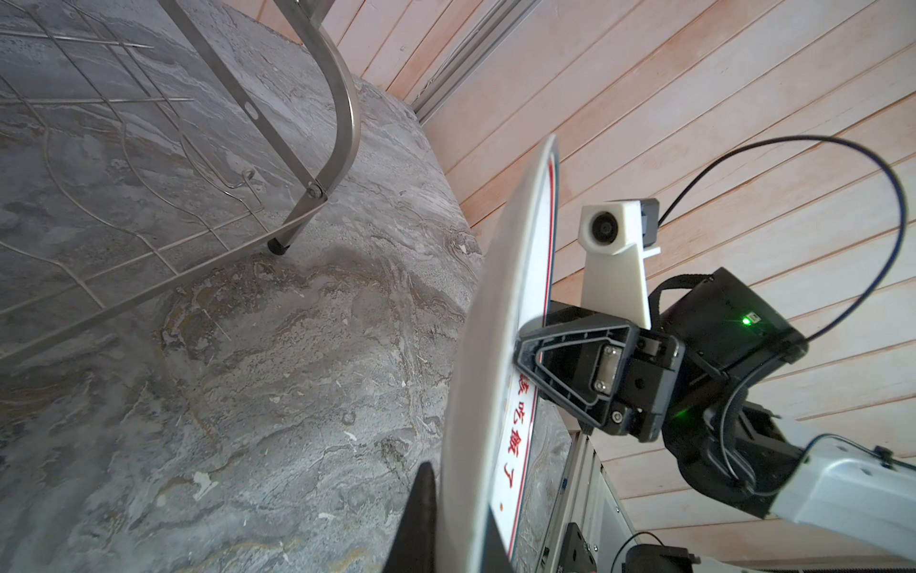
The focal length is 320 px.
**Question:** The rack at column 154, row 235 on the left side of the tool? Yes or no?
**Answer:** yes

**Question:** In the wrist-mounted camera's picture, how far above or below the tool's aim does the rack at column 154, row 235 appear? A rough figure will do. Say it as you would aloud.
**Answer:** two centimetres up

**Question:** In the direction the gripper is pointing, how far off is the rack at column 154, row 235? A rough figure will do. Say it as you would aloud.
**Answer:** fifteen centimetres

